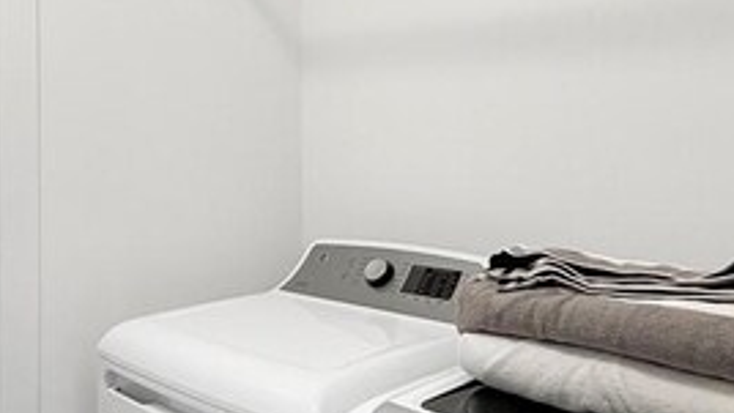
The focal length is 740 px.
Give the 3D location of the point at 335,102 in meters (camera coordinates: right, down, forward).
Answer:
(-0.10, -0.27, 1.97)

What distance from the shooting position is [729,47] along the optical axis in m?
1.42

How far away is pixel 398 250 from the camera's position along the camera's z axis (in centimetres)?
160

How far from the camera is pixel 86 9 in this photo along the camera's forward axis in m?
1.50

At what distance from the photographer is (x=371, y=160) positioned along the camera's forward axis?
1899 millimetres

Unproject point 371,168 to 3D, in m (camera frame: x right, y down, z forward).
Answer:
(0.00, -0.09, 1.90)

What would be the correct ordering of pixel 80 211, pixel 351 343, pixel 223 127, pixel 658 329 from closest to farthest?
pixel 658 329
pixel 351 343
pixel 80 211
pixel 223 127

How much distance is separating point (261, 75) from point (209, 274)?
541 mm

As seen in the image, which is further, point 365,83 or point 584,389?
point 365,83

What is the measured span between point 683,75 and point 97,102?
3.74ft

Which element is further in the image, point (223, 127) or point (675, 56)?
point (223, 127)

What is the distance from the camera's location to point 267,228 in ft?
6.31

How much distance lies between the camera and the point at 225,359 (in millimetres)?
1148

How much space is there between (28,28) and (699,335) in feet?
4.12

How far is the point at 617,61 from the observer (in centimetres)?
153

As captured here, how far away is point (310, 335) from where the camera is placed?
4.27ft

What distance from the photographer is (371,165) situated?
1.90 m

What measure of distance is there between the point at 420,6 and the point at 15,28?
0.92 meters

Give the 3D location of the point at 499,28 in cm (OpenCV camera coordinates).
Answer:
(27, -38, 168)

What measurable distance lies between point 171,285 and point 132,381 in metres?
0.41

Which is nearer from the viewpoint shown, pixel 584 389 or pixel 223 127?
pixel 584 389

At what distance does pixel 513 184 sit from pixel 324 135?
1.85ft

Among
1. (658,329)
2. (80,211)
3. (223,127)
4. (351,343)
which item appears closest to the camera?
(658,329)
